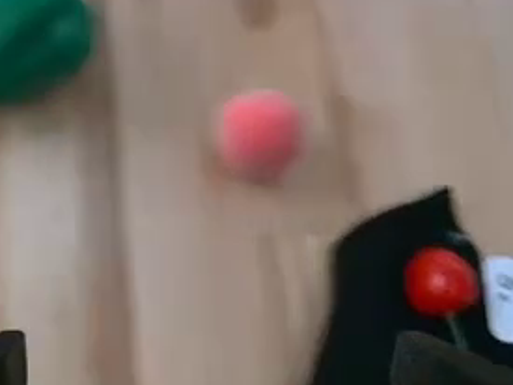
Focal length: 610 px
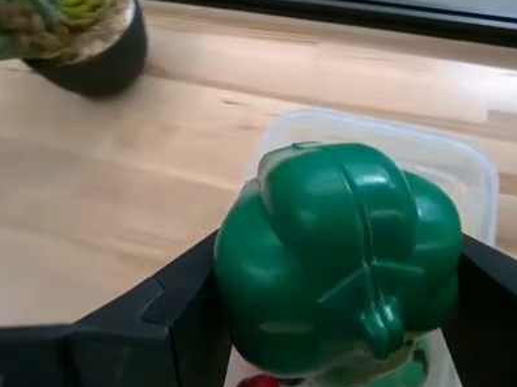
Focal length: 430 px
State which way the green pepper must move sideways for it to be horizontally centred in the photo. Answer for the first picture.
Right.
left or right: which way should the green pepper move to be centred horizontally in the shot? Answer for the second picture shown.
Left.
